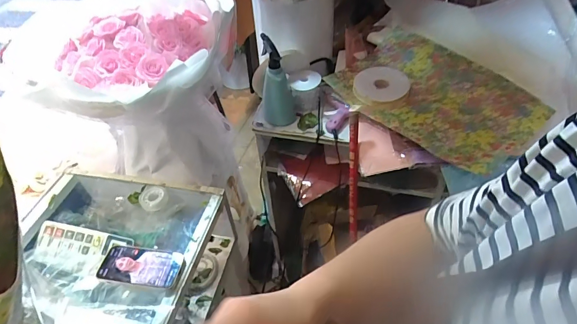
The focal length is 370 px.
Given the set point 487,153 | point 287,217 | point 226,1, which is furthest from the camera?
point 287,217

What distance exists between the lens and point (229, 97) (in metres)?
2.700

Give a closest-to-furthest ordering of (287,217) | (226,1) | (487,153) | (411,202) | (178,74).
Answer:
1. (178,74)
2. (487,153)
3. (226,1)
4. (411,202)
5. (287,217)

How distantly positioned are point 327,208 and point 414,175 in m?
0.474

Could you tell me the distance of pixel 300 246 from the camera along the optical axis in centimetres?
145.6

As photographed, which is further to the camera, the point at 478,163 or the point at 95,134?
the point at 95,134

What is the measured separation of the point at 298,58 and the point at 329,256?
1.938 ft

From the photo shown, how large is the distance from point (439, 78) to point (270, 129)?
480mm

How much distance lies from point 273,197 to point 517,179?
1056 millimetres

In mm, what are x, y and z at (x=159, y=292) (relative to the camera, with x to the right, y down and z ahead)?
(-223, 224, 642)

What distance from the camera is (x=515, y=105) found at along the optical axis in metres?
0.923

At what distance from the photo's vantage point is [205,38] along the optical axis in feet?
2.881

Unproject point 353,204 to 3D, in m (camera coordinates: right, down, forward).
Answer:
(0.176, 0.115, 1.008)

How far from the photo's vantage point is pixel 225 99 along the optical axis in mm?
2678

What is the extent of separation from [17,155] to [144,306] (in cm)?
69.7

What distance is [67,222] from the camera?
0.806 meters

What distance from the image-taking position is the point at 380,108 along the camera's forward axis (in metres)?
0.965

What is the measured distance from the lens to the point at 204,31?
875mm

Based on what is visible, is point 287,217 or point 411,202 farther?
point 287,217

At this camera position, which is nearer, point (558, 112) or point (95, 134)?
point (558, 112)

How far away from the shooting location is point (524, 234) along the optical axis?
0.251 m

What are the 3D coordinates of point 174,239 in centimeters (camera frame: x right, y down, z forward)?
(-21.9, 15.0, 71.9)

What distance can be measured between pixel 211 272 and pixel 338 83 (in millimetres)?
596
